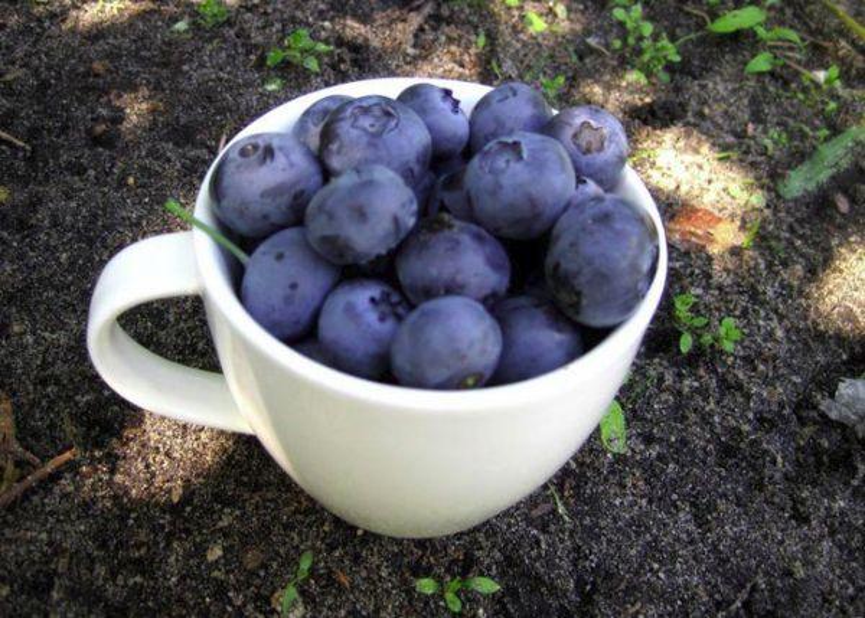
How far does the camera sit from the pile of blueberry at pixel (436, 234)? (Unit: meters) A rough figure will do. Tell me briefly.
0.22 metres from the camera.
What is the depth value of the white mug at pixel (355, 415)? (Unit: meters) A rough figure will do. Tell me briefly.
It's about 0.21 metres away.
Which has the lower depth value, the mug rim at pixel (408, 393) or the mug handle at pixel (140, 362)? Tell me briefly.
The mug rim is in front.
